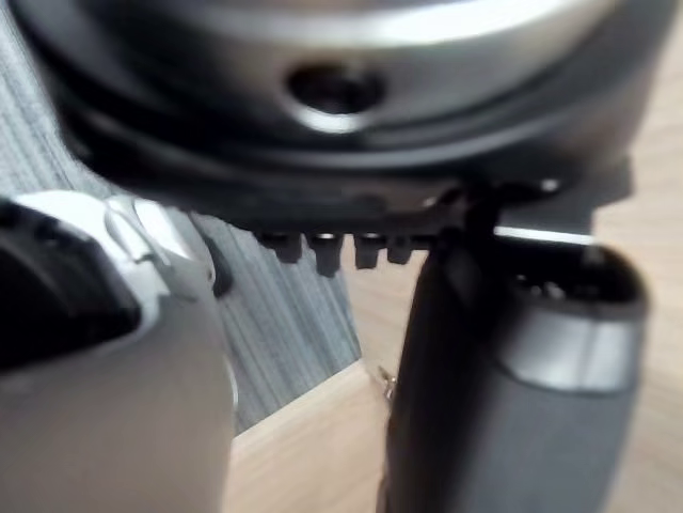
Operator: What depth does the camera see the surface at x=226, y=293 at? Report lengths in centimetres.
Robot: 53.6 centimetres
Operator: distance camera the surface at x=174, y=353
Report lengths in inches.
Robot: 5.3 inches
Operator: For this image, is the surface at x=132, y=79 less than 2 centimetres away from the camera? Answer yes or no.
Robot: no
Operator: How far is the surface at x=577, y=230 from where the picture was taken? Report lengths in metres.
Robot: 0.053 metres
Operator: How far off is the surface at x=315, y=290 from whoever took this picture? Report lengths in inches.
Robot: 23.2 inches
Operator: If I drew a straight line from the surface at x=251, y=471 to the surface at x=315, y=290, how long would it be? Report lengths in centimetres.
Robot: 32.3 centimetres
